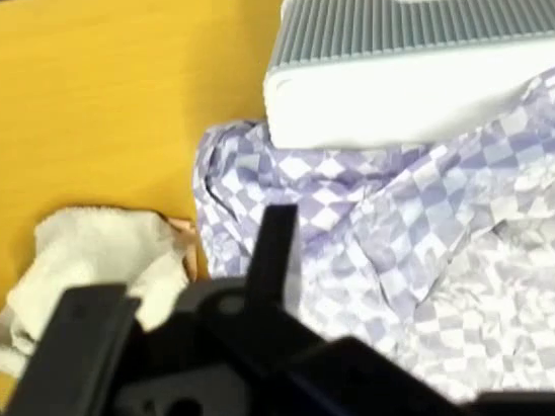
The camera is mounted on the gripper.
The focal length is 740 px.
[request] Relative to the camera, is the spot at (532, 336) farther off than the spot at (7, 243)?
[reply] no
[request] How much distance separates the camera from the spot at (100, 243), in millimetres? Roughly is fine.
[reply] ~673 millimetres
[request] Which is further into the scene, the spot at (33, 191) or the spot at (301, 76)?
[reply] the spot at (33, 191)
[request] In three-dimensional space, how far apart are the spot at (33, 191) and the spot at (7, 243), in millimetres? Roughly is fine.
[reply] ~66 millimetres
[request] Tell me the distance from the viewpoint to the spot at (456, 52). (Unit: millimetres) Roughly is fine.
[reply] ~408 millimetres
